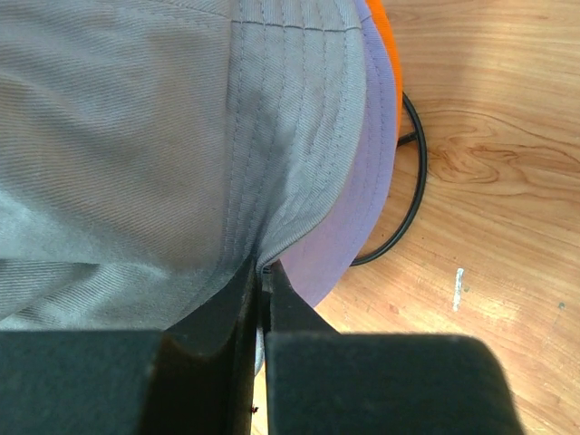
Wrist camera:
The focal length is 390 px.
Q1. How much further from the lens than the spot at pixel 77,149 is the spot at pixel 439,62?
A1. That's about 118mm.

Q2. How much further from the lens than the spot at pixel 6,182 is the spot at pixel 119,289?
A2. That's about 24mm.

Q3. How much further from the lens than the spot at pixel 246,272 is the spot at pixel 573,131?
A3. That's about 64mm.

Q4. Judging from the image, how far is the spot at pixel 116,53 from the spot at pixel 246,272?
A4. Around 81mm, point to point.

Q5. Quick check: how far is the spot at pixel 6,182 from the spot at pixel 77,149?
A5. It comes to 21mm.

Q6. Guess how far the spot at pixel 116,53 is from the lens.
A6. That's 121mm.

